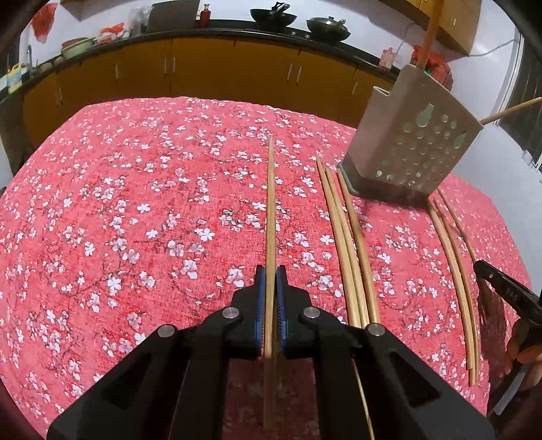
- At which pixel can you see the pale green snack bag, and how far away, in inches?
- not in frame
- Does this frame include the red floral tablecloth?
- yes
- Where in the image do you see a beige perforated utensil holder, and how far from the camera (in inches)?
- (410, 135), 5.7 inches
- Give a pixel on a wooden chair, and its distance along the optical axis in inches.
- not in frame
